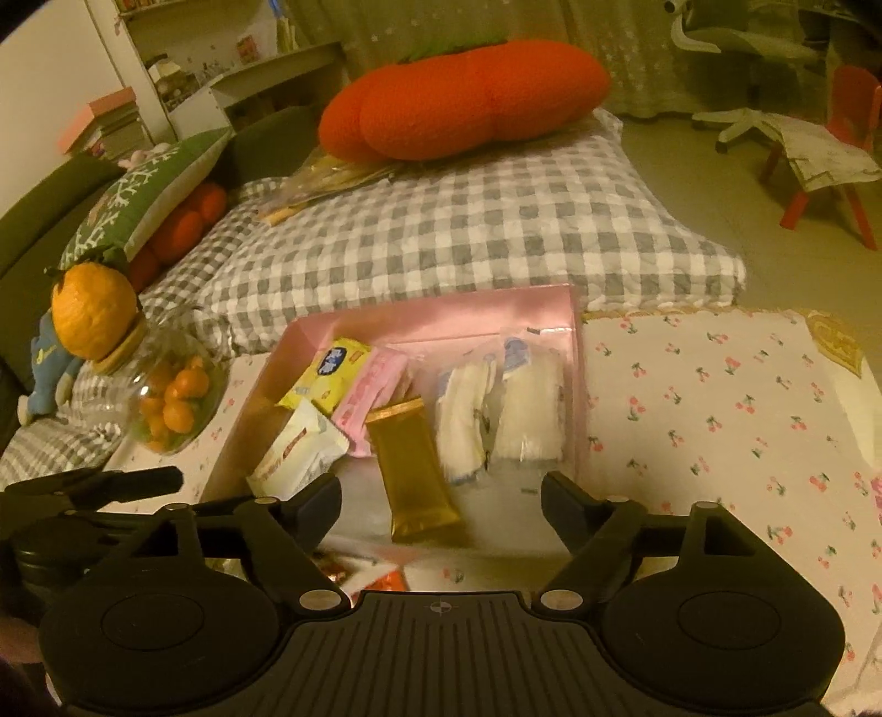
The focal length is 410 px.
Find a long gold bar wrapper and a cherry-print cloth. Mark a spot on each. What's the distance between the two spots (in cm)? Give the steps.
Long gold bar wrapper: pixel (420, 504), depth ~ 22.5 cm
Cherry-print cloth: pixel (721, 407), depth ~ 23.0 cm
Difference in the image plane ~ 20.6 cm
Depth difference = 23.0 - 22.5 = 0.5 cm
Total distance = sqrt(difference in the image plane**2 + depth difference**2) = sqrt(20.6**2 + 0.5**2) = 20.6 cm
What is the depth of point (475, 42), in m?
0.365
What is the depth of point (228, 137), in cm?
63.9
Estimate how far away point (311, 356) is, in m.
0.384
